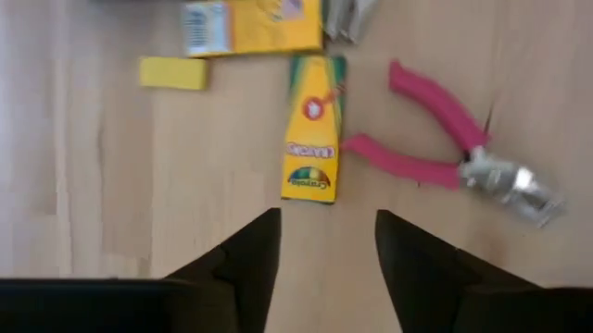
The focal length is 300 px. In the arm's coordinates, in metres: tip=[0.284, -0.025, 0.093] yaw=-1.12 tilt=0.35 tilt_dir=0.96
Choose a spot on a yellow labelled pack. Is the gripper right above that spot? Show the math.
Yellow labelled pack: pixel (318, 70)
Going straight down, the gripper lands at: (340, 191)
Error right in the picture ≈ -0.014 m
Error up in the picture ≈ 0.080 m
Picture right, in the arm's axes = (cos(yaw), sin(yaw)) = (cos(-1.12), sin(-1.12)) = (0.436, -0.900)
Picture up, in the arm's axes = (-sin(yaw), cos(yaw)) = (0.900, 0.436)
Move = error right * picture right + error up * picture up = -0.014 * (0.436, -0.900) + 0.080 * (0.900, 0.436) = (0.066, 0.047) m
Goal = tip + move = (0.284, -0.025) + (0.066, 0.047) = (0.350, 0.022) m
Length of the move = sqrt(0.066^2 + 0.047^2) = 0.081 m
Lined up (within 0.02 m)? 0.081 >= 0.02, so no
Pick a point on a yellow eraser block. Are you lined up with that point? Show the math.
Yellow eraser block: pixel (176, 73)
Going straight down, the gripper lands at: (340, 191)
Error right in the picture ≈ -0.118 m
Error up in the picture ≈ 0.085 m
Picture right, in the arm's axes = (cos(yaw), sin(yaw)) = (cos(-1.12), sin(-1.12)) = (0.436, -0.900)
Picture up, in the arm's axes = (-sin(yaw), cos(yaw)) = (0.900, 0.436)
Move = error right * picture right + error up * picture up = -0.118 * (0.436, -0.900) + 0.085 * (0.900, 0.436) = (0.025, 0.143) m
Goal = tip + move = (0.284, -0.025) + (0.025, 0.143) = (0.309, 0.118) m
Length of the move = sqrt(0.025^2 + 0.143^2) = 0.145 m
Lined up (within 0.02 m)? 0.145 >= 0.02, so no
